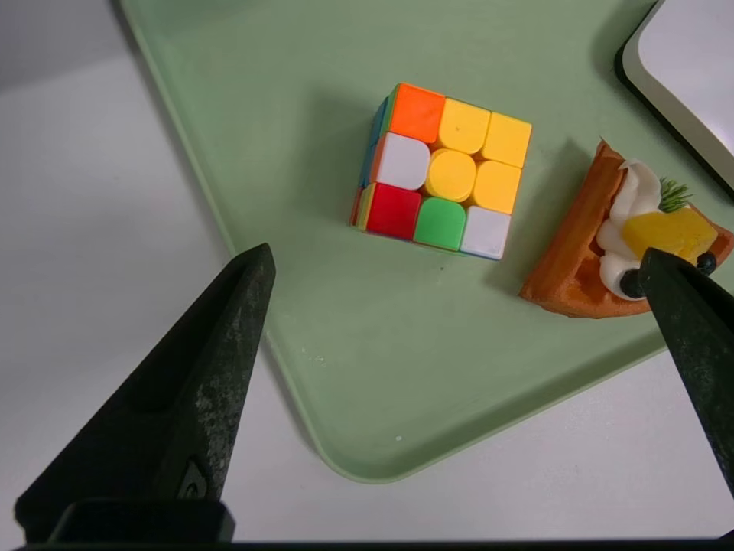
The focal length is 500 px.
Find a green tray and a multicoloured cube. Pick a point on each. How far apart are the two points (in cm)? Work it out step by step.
Green tray: pixel (423, 358), depth ≈ 24.9 cm
Multicoloured cube: pixel (446, 148), depth ≈ 18.6 cm
Offset across the image ≈ 9.0 cm
Depth offset = 24.9 - 18.6 = 6.3 cm
Straight-line distance = √(offset across the image² + depth offset²) = √(9.0² + 6.3²) = 11.0 cm
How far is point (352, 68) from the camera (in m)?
0.23
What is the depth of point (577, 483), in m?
0.28
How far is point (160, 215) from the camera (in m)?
0.21
